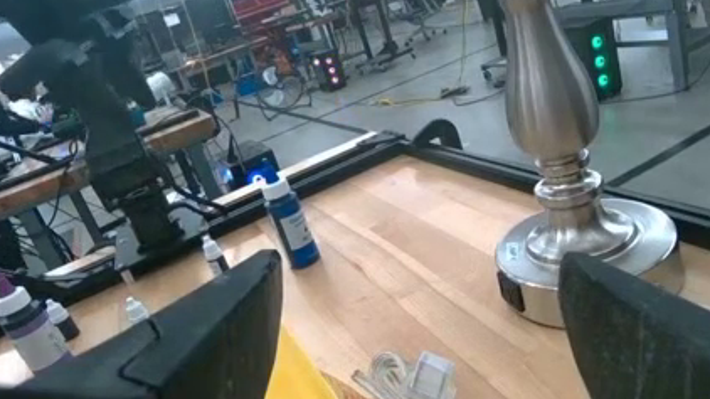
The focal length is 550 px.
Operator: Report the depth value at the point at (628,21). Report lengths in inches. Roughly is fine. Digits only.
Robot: 140
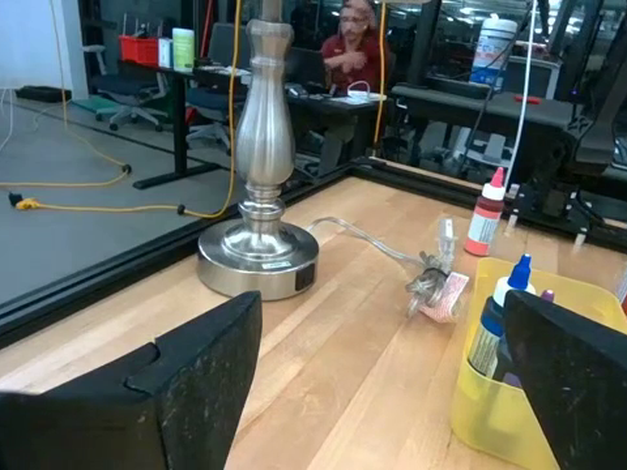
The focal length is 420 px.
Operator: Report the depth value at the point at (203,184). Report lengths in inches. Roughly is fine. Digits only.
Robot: 104
